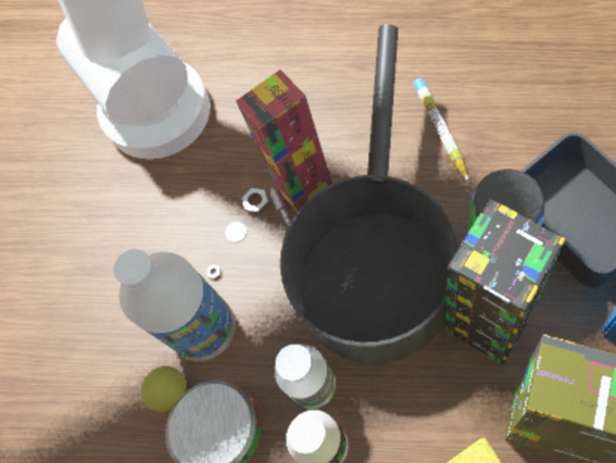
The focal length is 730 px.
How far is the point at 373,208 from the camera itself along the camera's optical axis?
31.42 inches

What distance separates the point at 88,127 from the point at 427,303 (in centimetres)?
46.1

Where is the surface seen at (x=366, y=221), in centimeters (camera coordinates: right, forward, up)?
(6.5, 81.2, 1.1)

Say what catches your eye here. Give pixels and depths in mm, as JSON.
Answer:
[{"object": "bottle", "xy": [173, 303], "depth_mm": 654}, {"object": "pot", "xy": [370, 250], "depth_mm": 799}]

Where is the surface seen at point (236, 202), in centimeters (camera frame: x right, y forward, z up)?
(-7.9, 85.1, 3.4)

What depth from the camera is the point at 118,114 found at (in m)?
0.786

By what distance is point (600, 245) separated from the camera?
2.490 feet

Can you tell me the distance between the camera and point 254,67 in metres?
0.915

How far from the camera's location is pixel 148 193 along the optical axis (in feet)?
2.863

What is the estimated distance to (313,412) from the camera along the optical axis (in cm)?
67.1

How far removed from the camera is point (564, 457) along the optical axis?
0.694 meters

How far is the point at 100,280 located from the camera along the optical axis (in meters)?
0.843
